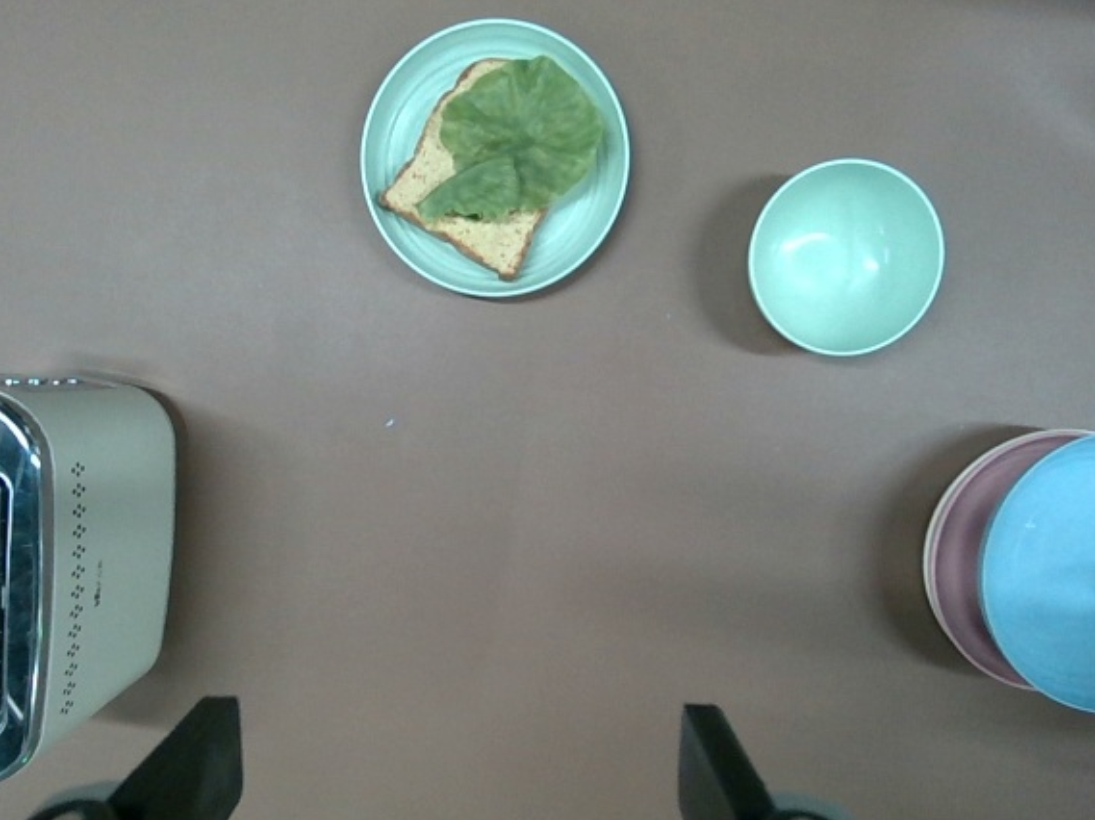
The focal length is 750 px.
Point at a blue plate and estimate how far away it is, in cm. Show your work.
Pixel: (582, 218)
Edges: (398, 254), (592, 61)
Size in pixels = √((592 - 398)² + (254 - 61)²) = 274 px
True size ≈ 20.0 cm
Distance = focal length × true size / size in pixels = 750 × 20.0 / 274 = 54.7 cm
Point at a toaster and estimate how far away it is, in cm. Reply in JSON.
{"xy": [29, 484], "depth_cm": 43.5}
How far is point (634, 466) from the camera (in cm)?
59.4
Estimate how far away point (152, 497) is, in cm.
55.9
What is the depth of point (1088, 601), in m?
0.498
